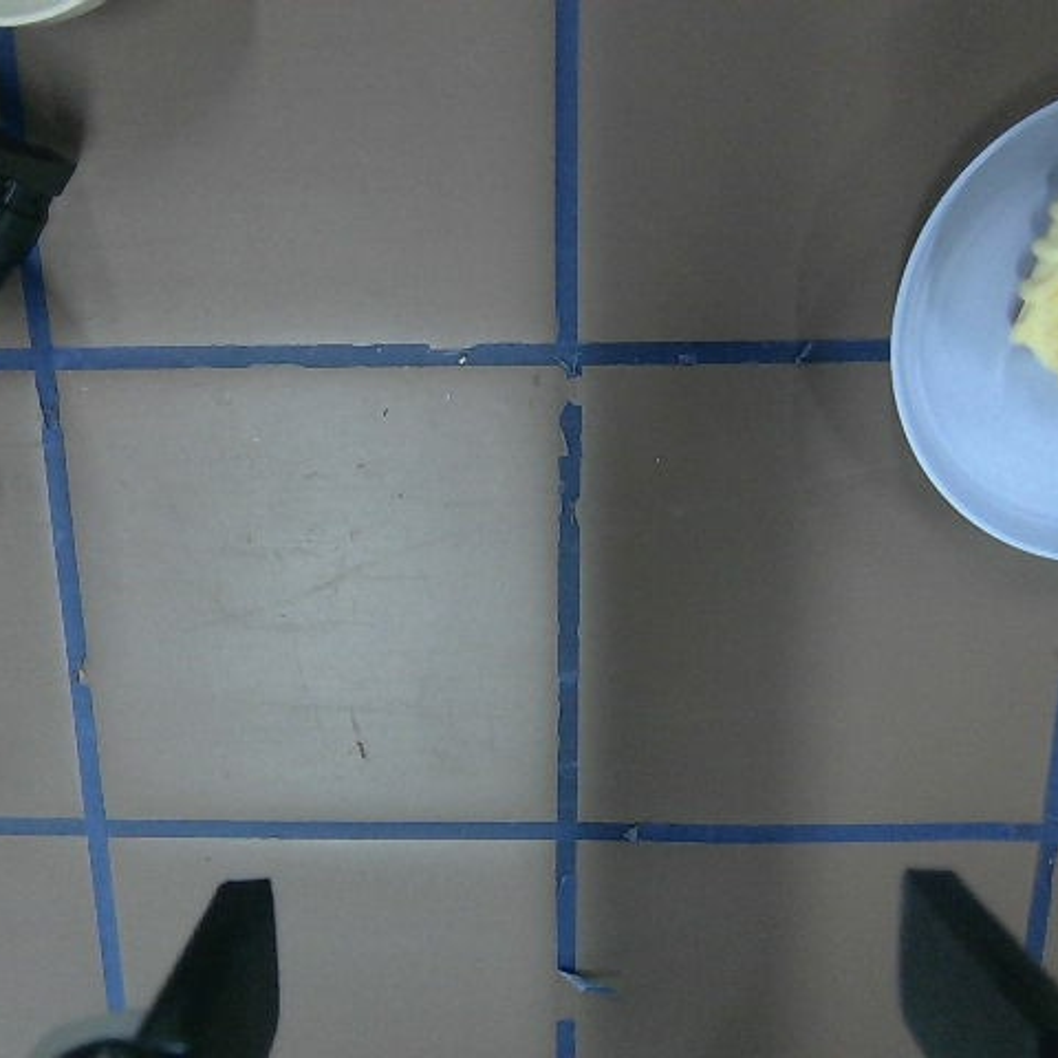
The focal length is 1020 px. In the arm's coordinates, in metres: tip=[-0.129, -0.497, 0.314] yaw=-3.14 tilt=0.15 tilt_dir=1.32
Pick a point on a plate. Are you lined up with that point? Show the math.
Plate: pixel (1045, 430)
Spot straight below the gripper: (551, 484)
Gap right in the image ≈ 0.223 m
Gap up in the image ≈ 0.026 m
Image right, in the arm's axes = (cos(yaw), sin(yaw)) = (cos(-3.14), sin(-3.14)) = (-1.000, -0.002)
Image up, in the arm's axes = (-sin(yaw), cos(yaw)) = (0.002, -1.000)
Move = gap right × image right + gap up × image up = 0.223 × (-1.000, -0.002) + 0.026 × (0.002, -1.000) = (-0.223, -0.026) m
Goal = tip + move = (-0.129, -0.497) + (-0.223, -0.026) = (-0.352, -0.523) m
Length of the move = √((-0.223)² + (-0.026)²) = 0.225 m
Lined up (within 0.02 m)? 0.225 ≥ 0.02, so no
